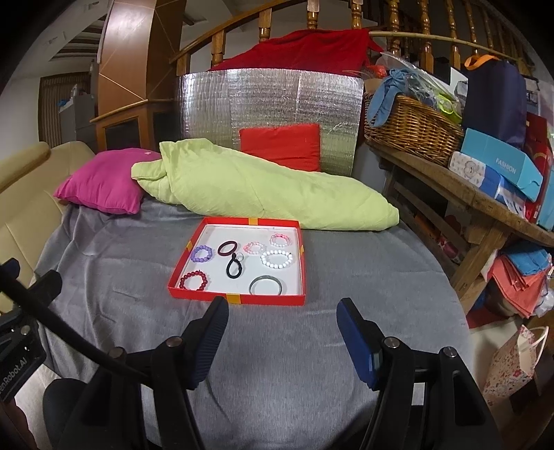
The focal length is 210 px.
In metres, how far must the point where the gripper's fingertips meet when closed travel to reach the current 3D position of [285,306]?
0.264

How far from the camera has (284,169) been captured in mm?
671

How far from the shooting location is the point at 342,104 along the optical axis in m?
0.877

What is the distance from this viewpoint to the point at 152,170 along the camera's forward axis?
57.2 cm

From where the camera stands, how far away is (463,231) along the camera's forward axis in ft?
2.016

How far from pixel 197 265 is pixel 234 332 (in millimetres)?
195

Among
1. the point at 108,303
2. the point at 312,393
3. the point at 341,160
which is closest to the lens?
the point at 312,393

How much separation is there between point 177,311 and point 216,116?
1022mm

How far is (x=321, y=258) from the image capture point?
506 millimetres

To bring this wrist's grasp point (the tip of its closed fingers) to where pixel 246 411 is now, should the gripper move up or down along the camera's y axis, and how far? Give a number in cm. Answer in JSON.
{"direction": "down", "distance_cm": 19.8}

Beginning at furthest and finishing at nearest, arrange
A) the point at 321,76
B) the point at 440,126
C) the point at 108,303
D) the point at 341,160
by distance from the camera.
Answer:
the point at 341,160 > the point at 321,76 > the point at 440,126 > the point at 108,303

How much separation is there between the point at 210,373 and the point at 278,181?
50.0 centimetres

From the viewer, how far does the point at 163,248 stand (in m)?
0.504

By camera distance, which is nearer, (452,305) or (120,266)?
(452,305)

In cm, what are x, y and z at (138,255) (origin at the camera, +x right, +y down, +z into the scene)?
(-37.6, 2.9, 47.3)

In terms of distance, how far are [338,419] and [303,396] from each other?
6.6 cm

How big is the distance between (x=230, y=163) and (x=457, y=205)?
0.663 meters

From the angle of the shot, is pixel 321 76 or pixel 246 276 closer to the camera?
pixel 246 276

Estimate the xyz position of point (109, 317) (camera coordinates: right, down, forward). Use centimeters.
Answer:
(-34.6, 14.9, 30.8)

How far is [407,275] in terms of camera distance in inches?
18.21

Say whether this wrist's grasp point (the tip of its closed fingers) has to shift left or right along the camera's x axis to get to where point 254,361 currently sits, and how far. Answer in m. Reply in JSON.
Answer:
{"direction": "left", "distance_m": 0.041}

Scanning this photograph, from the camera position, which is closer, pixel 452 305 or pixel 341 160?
pixel 452 305

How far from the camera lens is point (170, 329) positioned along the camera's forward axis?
32.0 centimetres

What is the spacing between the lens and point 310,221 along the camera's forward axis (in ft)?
1.932

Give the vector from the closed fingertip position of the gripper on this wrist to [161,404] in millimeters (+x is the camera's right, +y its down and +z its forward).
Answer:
(-38, 13, -85)

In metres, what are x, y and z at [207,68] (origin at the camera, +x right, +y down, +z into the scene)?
(-0.401, -0.962, 0.815)

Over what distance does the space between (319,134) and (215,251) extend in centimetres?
84.0
